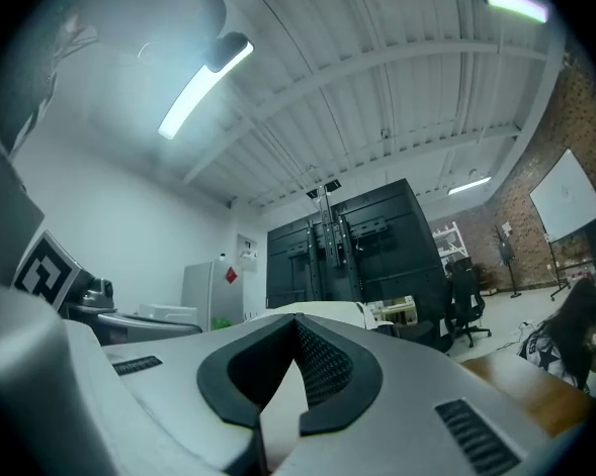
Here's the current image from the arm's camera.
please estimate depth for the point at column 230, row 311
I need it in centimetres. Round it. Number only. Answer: 165
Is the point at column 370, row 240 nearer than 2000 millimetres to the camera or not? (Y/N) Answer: Y
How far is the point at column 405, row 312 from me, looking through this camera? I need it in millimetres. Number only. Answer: 2089
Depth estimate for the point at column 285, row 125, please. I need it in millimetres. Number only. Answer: 1784
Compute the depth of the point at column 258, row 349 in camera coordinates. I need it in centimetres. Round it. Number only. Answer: 7
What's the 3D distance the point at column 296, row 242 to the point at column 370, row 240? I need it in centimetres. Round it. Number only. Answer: 52
